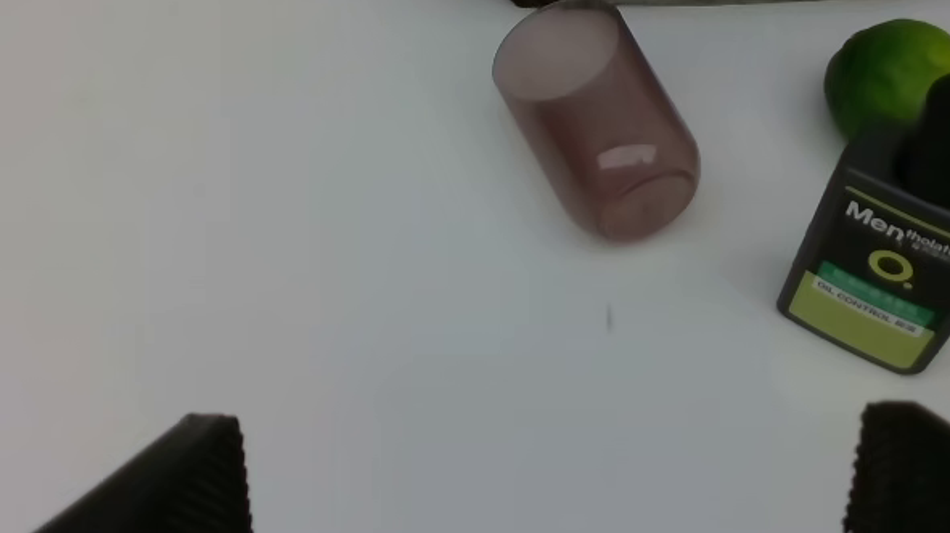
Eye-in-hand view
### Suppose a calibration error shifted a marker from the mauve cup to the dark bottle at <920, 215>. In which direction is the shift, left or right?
right

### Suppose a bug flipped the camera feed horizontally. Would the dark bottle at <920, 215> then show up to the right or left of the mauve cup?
left

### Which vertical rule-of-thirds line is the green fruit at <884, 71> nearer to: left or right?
right

